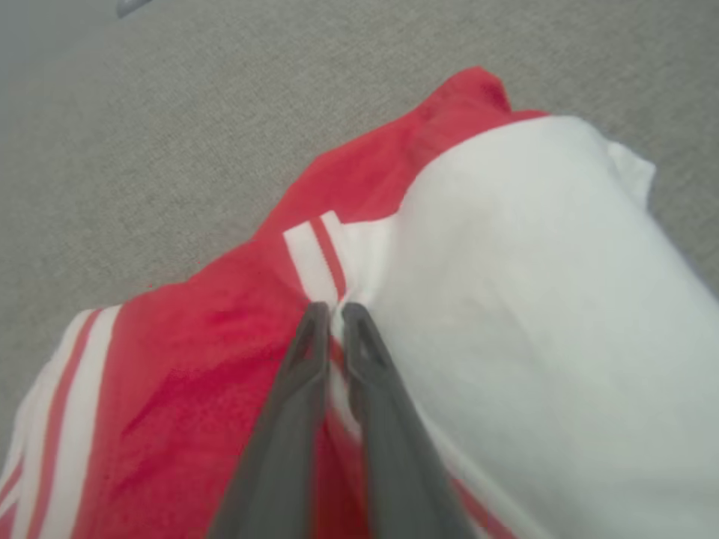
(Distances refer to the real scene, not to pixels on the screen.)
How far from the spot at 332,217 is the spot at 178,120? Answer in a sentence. They're about 8.9 centimeters apart.
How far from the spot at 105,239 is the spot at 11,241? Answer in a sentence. They're about 4.2 centimeters apart.
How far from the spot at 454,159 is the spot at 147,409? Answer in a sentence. They're about 9.6 centimeters apart.
